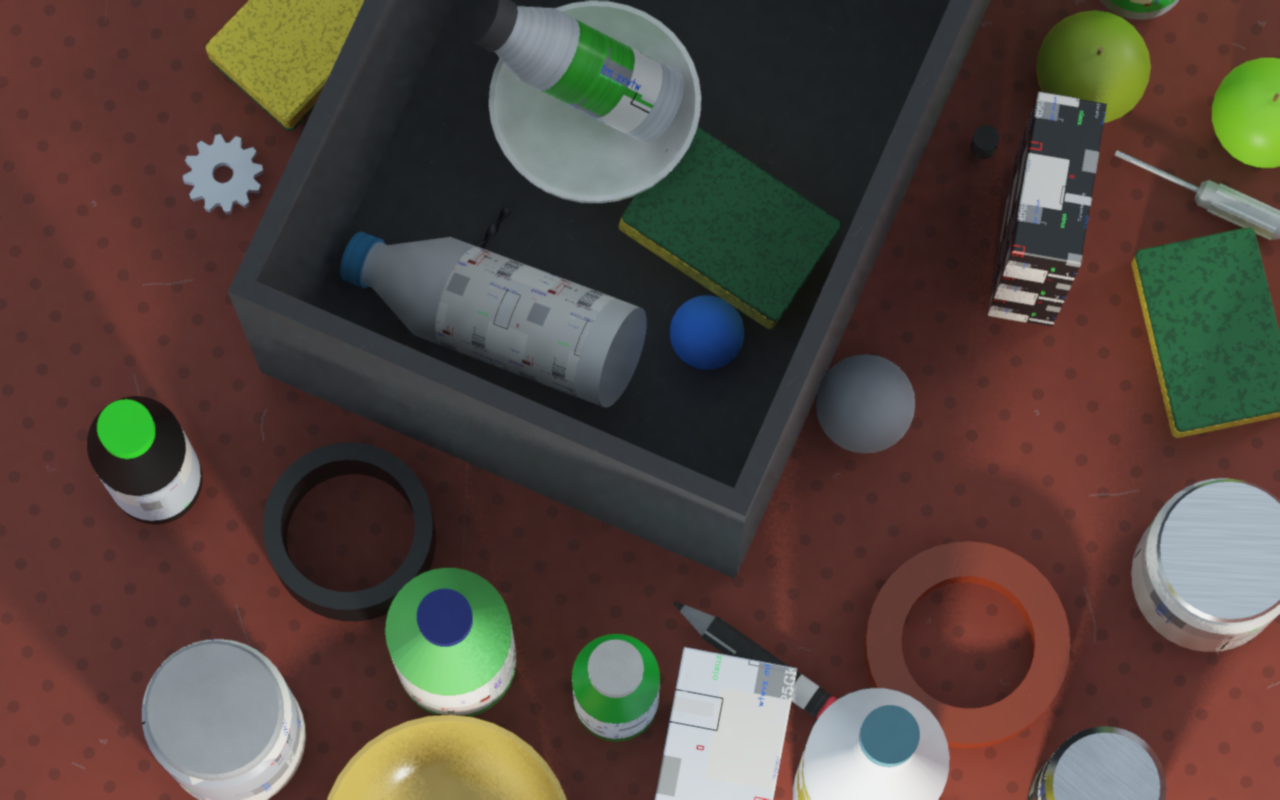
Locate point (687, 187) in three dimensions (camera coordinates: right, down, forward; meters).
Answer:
(0.027, -0.121, 2.530)

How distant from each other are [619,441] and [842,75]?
362mm

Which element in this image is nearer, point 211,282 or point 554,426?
point 554,426

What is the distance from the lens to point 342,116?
2405mm

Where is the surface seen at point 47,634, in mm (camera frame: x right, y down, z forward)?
(-340, 134, 2544)

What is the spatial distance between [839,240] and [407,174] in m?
0.255

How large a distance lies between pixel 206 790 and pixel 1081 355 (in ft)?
1.864

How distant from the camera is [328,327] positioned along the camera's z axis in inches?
92.67

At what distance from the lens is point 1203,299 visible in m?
2.558

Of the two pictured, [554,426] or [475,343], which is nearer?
[554,426]

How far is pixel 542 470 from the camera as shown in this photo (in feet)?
8.123

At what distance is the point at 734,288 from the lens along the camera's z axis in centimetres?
252.3

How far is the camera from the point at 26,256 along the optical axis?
258.6 cm

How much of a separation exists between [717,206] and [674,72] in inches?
3.16

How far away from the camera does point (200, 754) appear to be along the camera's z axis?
2396mm

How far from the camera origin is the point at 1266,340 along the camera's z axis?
2.553 m
